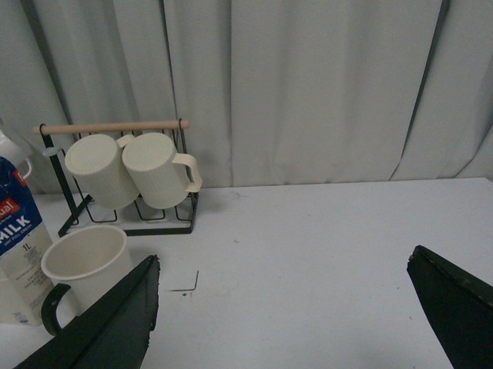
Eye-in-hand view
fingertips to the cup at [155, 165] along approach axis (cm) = 30.0
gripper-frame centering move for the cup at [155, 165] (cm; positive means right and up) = [-13.4, -11.3]
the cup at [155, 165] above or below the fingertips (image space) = above
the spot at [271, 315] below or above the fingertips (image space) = below
